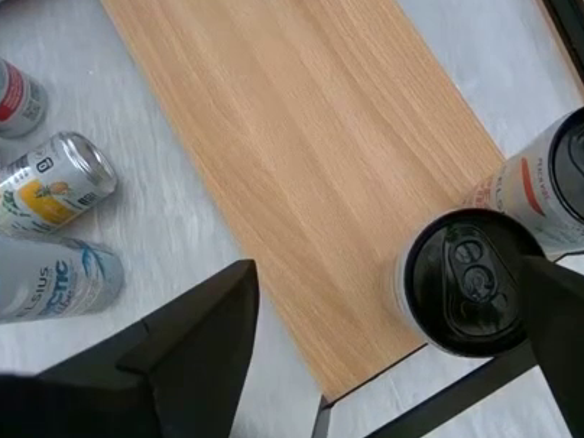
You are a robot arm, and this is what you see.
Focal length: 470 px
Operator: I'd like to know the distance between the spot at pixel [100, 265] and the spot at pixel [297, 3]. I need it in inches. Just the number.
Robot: 9.6
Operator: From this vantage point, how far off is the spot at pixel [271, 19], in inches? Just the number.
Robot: 14.2
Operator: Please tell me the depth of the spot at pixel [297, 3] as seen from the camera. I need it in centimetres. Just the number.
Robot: 35.9
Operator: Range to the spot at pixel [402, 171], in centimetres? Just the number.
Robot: 33.1
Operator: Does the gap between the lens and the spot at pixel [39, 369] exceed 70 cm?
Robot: no
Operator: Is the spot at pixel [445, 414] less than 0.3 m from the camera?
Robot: yes
